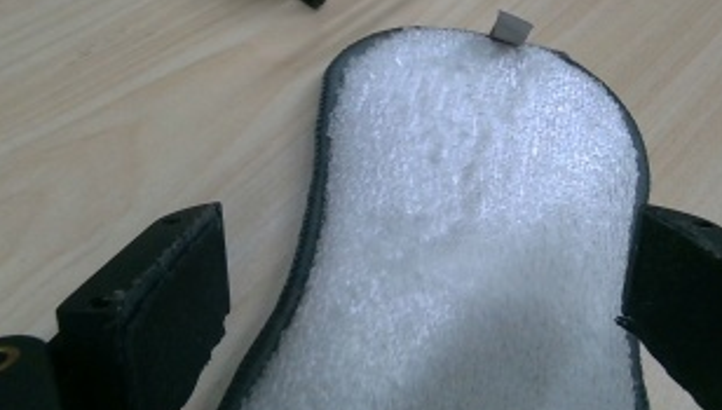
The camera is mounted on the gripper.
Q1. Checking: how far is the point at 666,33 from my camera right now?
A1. 185 millimetres

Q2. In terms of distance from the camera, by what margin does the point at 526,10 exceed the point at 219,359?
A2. 58 millimetres

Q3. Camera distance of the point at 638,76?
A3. 175 millimetres

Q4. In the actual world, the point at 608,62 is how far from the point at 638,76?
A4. 12 millimetres

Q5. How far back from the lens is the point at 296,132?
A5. 156 millimetres

